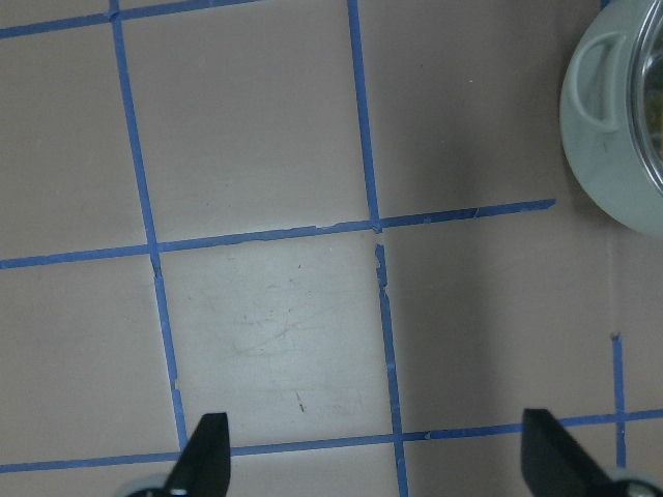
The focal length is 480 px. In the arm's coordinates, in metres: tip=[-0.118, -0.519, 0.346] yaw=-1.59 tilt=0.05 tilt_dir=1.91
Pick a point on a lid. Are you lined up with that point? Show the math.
Lid: pixel (647, 61)
Going straight down, the gripper lands at: (361, 264)
Offset right in the picture ≈ 0.212 m
Offset up in the picture ≈ 0.171 m
Picture right, in the arm's axes = (cos(yaw), sin(yaw)) = (cos(-1.59), sin(-1.59)) = (-0.019, -1.000)
Picture up, in the arm's axes = (-sin(yaw), cos(yaw)) = (1.000, -0.019)
Move = offset right × picture right + offset up × picture up = 0.212 × (-0.019, -1.000) + 0.171 × (1.000, -0.019) = (0.167, -0.215) m
Goal = tip + move = (-0.118, -0.519) + (0.167, -0.215) = (0.049, -0.734) m
Length of the move = √(0.167² + (-0.215)²) = 0.272 m
Lined up (within 0.02 m)? 0.272 ≥ 0.02, so no
